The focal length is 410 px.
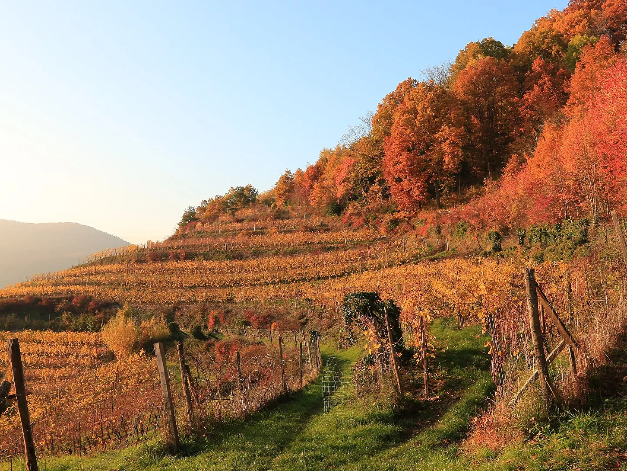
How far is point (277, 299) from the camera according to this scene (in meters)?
30.0

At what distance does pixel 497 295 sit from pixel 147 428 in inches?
389

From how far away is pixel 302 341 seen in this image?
58.1ft

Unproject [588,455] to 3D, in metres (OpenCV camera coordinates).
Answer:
(3.23, 2.59, 4.78)

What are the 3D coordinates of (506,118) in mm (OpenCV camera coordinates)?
(19332, -11597, 42201)

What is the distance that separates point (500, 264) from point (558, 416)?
13160 millimetres

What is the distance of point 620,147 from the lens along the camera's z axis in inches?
809

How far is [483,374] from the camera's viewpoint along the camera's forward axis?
9563mm

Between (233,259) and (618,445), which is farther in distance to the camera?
(233,259)

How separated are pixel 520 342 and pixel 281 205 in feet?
189

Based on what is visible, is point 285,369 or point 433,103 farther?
point 433,103

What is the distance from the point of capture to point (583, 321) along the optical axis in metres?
8.08

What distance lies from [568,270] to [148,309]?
30.2 meters

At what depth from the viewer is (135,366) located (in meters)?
20.1

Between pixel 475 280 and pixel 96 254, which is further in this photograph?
pixel 96 254

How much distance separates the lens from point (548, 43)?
4632cm

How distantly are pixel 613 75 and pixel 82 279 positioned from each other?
158 ft

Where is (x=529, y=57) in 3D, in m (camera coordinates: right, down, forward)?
(23.06, -18.96, 45.43)

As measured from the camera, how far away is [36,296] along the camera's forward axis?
35.0 m

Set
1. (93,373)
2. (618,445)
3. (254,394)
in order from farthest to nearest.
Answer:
(93,373) → (254,394) → (618,445)

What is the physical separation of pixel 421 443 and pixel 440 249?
90.0 ft

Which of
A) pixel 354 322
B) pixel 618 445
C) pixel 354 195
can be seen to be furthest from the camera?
pixel 354 195

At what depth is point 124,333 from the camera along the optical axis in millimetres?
23626
